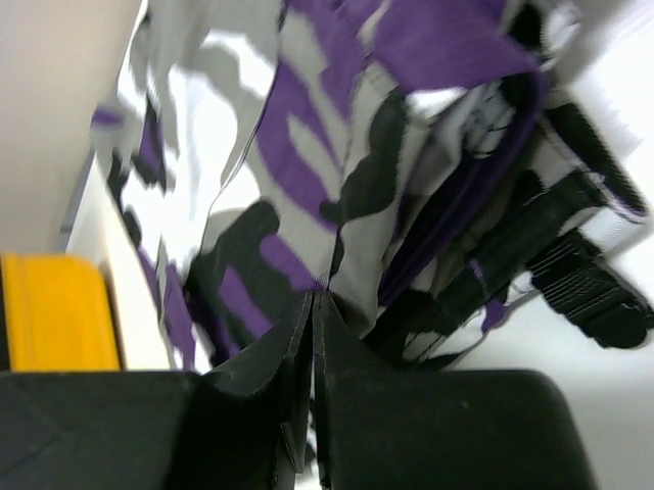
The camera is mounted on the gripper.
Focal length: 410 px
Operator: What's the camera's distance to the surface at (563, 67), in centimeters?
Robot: ~11.4 cm
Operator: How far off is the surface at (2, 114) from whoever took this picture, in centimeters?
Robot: ~47.9 cm
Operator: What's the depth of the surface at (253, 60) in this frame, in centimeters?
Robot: ~17.6 cm
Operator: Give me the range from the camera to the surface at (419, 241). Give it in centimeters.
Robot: ~12.7 cm
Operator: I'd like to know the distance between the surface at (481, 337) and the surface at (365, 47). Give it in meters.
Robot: ~0.098 m
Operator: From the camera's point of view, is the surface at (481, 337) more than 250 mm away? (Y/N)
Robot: N
